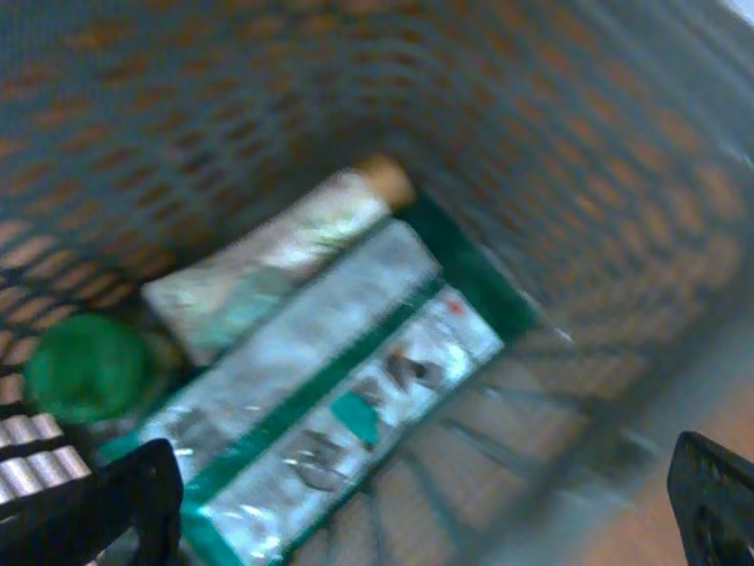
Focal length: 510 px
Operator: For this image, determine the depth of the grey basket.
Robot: 0.283 meters
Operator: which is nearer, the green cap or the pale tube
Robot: The green cap
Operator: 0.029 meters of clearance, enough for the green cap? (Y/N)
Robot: N
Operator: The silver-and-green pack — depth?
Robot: 0.383 meters
